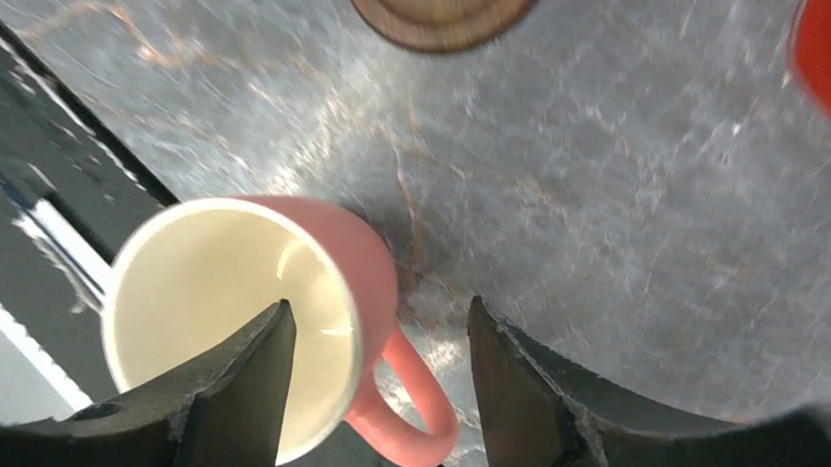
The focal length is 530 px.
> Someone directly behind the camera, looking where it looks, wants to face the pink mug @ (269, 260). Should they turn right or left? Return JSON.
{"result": "left"}
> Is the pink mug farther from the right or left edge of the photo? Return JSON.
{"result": "right"}
